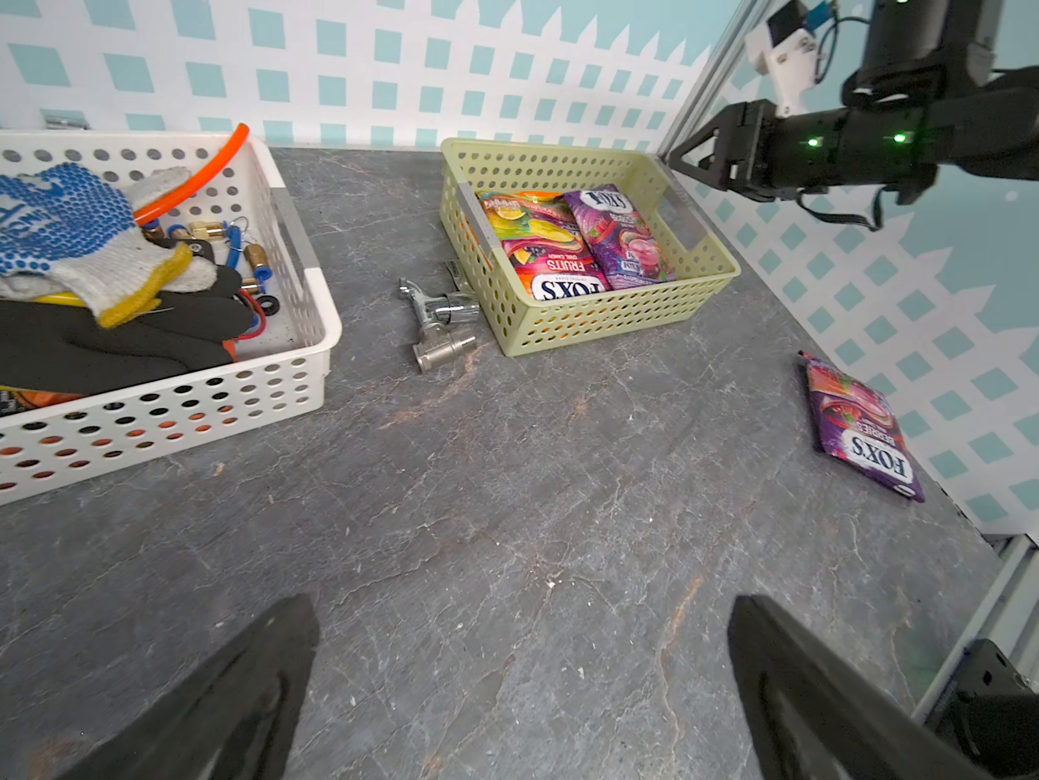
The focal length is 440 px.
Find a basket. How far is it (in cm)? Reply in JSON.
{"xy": [532, 326], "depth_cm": 38.5}
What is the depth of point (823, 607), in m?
0.383
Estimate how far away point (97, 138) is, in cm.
30.0
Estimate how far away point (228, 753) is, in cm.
7.7
